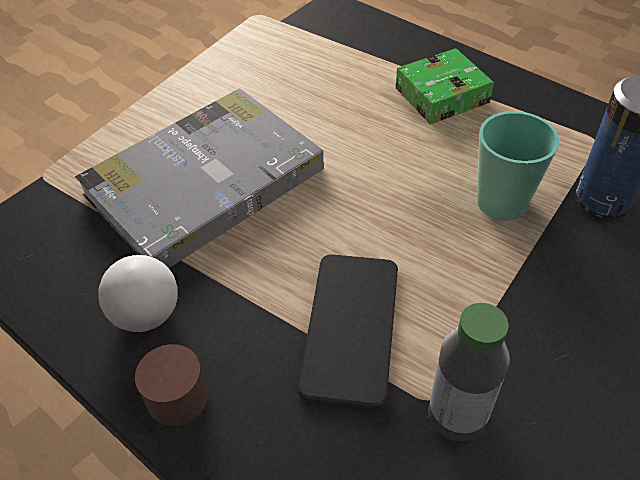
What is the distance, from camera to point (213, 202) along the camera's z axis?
2.102 ft

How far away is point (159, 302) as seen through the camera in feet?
1.790

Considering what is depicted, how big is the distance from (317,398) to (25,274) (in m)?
0.304

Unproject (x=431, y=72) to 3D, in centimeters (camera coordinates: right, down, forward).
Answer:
(12.6, -18.9, 75.9)

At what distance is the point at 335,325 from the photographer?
0.569 metres

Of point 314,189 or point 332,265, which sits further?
point 314,189

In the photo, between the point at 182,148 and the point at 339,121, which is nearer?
the point at 182,148

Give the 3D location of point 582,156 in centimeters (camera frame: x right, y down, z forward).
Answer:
(27.6, -8.8, 70.6)

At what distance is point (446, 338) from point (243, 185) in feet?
0.921

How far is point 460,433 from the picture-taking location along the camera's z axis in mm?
498

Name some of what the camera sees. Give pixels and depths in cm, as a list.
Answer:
- phone (350, 333): 56.4 cm
- can (614, 156): 59.2 cm

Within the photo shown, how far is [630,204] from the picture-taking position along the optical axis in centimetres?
63.7

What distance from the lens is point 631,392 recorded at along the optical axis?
53.2 cm

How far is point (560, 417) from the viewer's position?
0.520m

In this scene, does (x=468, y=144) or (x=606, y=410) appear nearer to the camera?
(x=606, y=410)

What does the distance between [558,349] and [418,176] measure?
0.228m

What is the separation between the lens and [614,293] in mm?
593

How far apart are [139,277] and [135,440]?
0.126 metres
